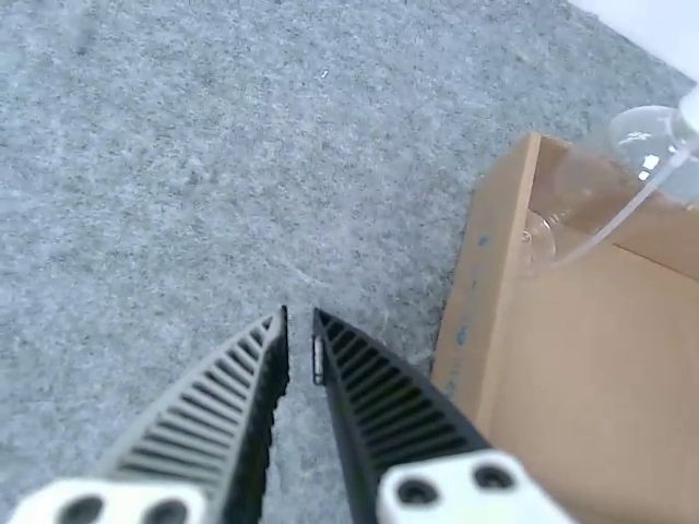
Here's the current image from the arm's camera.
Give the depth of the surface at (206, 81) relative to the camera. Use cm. 25.7 centimetres
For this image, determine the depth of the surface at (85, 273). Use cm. 21.0 centimetres
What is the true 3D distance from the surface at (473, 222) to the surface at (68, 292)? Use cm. 19.0 centimetres
